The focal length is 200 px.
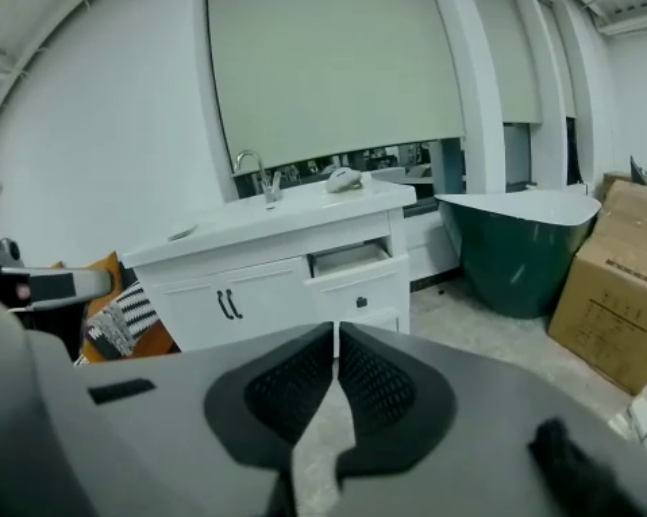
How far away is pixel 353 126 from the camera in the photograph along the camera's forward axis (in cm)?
104.7

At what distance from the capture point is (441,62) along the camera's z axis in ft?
2.781

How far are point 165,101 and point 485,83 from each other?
1937 millimetres

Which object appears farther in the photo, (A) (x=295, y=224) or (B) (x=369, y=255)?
(B) (x=369, y=255)

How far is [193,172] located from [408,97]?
135.3 centimetres

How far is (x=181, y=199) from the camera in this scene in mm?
978

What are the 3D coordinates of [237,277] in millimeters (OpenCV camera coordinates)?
(-289, 68, 667)

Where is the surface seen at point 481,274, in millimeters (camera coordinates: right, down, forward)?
(803, 110, 891)

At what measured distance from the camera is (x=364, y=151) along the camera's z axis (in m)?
1.137

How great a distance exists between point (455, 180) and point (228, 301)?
73.85 inches

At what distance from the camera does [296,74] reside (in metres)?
0.891

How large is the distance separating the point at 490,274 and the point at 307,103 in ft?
4.496

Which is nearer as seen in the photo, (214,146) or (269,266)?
(269,266)

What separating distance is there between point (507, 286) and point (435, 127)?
1.061 m

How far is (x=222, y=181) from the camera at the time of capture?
3.311 feet

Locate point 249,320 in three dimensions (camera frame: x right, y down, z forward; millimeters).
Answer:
(-276, 237, 748)

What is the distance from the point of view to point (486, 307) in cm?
100.7

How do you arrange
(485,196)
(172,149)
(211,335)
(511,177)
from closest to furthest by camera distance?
(211,335) < (172,149) < (485,196) < (511,177)

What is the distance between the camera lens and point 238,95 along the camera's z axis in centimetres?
92.5

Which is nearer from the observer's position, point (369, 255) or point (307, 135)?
point (369, 255)

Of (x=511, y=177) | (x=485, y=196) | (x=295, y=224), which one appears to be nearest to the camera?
(x=295, y=224)

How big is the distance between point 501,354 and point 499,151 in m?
1.229

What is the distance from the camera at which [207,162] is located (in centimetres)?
91.0
